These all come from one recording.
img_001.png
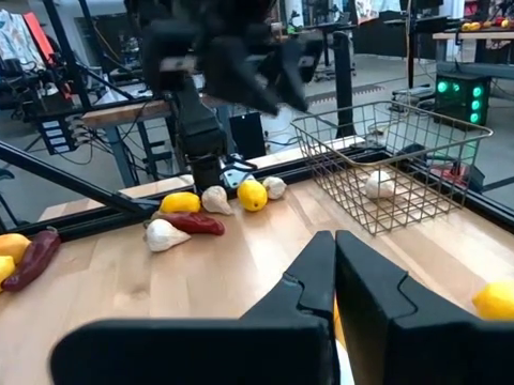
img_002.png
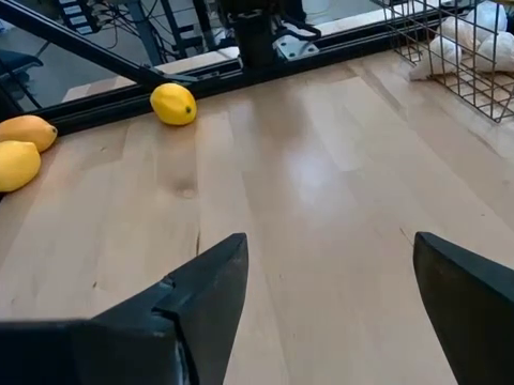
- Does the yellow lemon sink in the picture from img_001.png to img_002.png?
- no
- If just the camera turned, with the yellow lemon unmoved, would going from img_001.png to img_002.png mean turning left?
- no
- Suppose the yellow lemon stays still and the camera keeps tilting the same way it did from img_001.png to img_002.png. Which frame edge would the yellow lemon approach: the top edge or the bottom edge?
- the top edge
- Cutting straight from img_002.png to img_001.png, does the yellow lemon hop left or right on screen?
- right
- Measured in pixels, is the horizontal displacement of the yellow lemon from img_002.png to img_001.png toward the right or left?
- right
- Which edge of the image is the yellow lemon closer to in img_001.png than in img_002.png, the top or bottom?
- bottom
